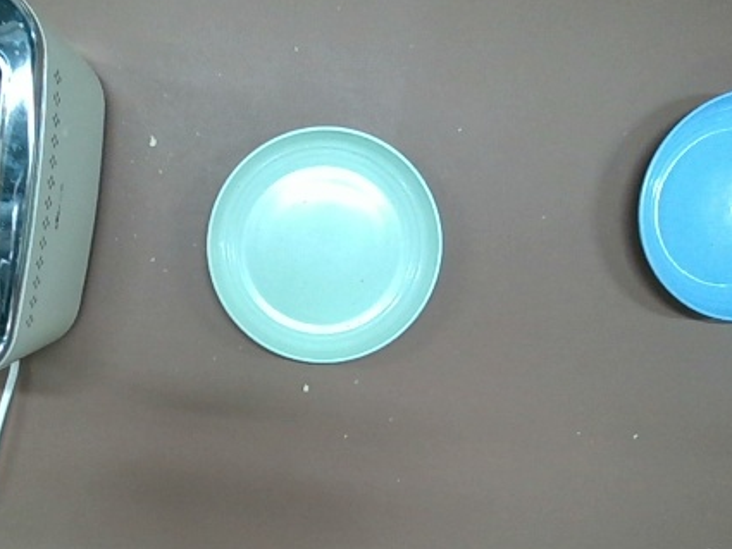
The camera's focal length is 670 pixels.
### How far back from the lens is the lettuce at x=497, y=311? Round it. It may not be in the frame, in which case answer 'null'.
null

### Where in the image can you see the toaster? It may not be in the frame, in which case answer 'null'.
x=61, y=193

